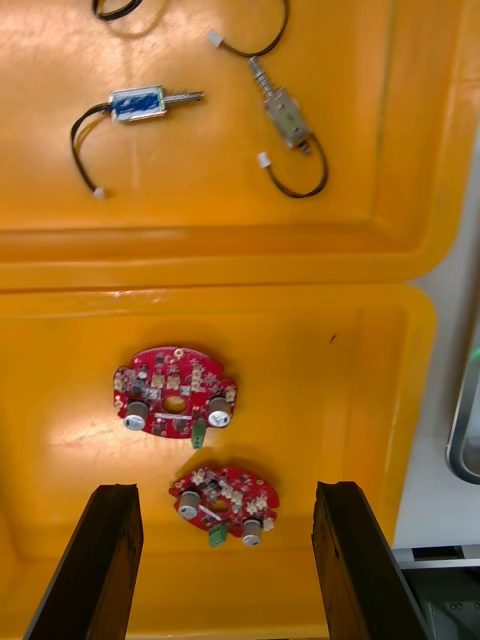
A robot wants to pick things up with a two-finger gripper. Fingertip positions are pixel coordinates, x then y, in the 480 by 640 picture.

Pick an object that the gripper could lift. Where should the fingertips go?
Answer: [[197, 525], [283, 484]]

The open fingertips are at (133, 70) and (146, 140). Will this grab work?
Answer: Yes

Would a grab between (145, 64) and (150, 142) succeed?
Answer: Yes

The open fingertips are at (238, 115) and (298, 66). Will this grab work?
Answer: Yes

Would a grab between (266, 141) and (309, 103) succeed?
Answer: Yes

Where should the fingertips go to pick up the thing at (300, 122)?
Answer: [[255, 131], [303, 85]]

